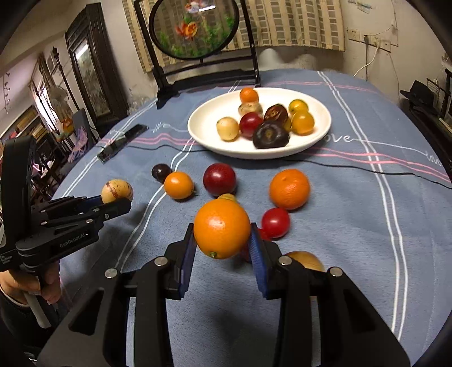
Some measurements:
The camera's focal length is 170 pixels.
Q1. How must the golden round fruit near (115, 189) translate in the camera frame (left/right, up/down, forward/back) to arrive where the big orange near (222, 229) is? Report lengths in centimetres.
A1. 12.1 centimetres right; 2.1 centimetres down; 7.1 centimetres back

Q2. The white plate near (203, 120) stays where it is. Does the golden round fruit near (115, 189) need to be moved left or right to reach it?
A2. right

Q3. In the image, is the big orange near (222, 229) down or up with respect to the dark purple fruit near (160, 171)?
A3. down

